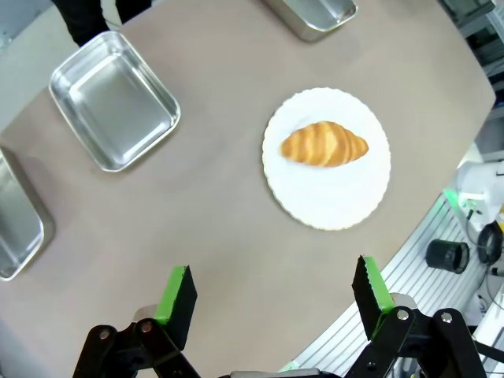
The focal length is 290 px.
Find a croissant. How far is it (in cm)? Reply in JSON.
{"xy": [323, 143], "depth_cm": 38.8}
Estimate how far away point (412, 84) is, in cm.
48.6
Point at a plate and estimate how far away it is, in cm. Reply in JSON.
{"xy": [335, 197], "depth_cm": 43.5}
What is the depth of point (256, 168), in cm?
41.7
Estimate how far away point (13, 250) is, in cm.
33.0
